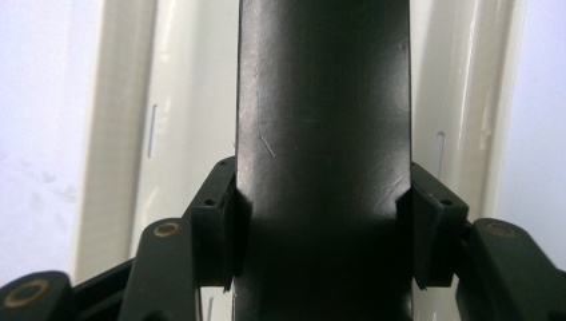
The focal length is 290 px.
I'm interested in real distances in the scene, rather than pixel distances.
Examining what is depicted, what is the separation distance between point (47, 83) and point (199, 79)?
0.400 ft

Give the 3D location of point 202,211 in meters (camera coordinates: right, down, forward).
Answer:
(-0.020, 0.013, 0.071)

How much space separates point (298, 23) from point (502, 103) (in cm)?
13.5

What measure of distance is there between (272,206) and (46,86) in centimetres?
22.5

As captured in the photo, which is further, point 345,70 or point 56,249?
point 56,249

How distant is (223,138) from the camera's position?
183 millimetres

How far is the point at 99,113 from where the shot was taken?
0.16 metres

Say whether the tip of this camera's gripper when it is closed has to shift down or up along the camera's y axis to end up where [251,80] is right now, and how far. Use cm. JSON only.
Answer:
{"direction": "up", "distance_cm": 3.0}

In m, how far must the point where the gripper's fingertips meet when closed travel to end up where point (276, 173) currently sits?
0.03

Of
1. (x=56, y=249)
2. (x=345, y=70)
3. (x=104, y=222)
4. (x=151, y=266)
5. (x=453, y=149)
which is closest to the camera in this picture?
(x=151, y=266)

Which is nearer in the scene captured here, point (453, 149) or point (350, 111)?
point (350, 111)

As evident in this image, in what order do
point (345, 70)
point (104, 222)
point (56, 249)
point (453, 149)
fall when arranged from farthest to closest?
point (56, 249), point (104, 222), point (453, 149), point (345, 70)

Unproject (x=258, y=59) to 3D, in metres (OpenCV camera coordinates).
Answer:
(-0.007, -0.029, 0.082)

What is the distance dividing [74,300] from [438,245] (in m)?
0.08

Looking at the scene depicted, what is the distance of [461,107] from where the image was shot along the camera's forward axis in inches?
6.06

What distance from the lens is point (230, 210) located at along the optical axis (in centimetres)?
7.9

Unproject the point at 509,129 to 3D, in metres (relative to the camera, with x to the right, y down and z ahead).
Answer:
(0.120, -0.017, 0.153)

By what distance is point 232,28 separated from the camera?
7.08 inches

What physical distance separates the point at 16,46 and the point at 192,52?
0.474 ft

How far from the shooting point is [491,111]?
15.5 centimetres

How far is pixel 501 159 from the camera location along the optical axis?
0.15 m

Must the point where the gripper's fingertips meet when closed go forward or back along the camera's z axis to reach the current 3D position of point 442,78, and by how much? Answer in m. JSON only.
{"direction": "forward", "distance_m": 0.042}

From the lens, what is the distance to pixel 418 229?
0.257ft

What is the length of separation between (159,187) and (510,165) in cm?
20.8

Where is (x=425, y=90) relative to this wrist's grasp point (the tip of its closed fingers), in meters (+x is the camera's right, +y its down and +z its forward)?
(0.068, -0.046, 0.044)

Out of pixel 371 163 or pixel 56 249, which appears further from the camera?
pixel 56 249

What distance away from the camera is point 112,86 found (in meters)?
0.17
